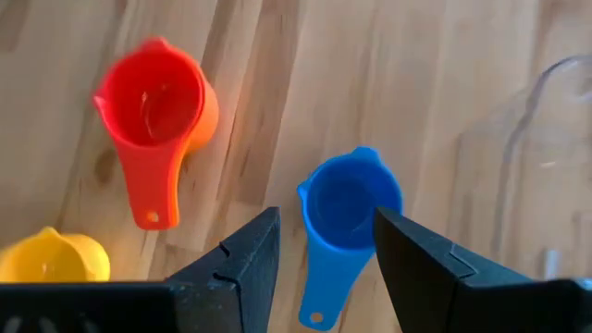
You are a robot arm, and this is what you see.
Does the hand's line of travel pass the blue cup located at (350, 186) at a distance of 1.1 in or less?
No.

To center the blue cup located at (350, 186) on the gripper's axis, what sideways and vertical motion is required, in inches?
Aligning the claw with the blue cup located at (350, 186) in the tool frame takes 1.3 in to the right and 2.2 in down.

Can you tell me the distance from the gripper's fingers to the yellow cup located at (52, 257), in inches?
I estimate 10.6 in.

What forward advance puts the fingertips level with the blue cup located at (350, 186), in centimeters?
Around 15.2 cm to go.

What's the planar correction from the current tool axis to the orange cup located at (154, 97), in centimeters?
Shift 13.9 cm to the left and 2.1 cm up.

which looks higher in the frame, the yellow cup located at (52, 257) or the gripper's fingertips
In the frame, the gripper's fingertips appear higher than the yellow cup located at (52, 257).

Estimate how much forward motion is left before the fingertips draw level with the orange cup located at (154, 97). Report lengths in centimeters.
17.0 cm more.

